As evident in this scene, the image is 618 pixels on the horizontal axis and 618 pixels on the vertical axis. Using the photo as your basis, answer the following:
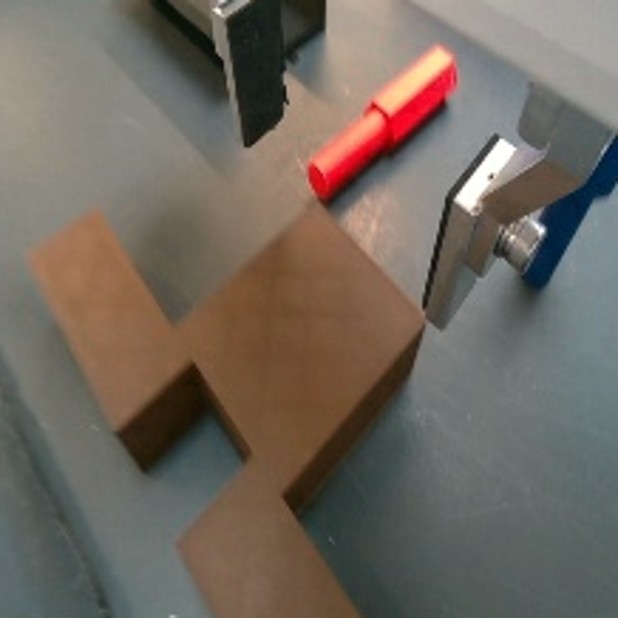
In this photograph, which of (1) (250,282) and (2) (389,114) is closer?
(1) (250,282)

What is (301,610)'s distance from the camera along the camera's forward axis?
0.401 ft

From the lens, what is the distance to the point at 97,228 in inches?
7.07

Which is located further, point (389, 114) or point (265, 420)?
point (389, 114)

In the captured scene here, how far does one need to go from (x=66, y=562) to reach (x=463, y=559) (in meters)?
0.135

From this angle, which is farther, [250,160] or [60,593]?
[250,160]

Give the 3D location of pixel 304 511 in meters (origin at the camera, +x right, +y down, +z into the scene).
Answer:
(-0.001, 0.056, 0.163)

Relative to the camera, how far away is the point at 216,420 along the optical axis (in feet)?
0.583

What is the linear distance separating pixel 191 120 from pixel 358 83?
0.331ft

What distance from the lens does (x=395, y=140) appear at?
230 mm

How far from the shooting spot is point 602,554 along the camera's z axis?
0.155m

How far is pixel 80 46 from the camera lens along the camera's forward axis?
282 millimetres

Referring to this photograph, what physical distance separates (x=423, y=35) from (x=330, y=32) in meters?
0.062

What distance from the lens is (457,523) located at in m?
0.160

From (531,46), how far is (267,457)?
11.0cm

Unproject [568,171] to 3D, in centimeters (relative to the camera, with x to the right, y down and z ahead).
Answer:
(5.5, -2.2, 9.1)

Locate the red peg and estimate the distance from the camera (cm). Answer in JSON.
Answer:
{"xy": [381, 120], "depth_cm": 22.6}

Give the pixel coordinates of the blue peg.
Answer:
(562, 202)

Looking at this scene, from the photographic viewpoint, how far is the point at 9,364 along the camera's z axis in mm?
189
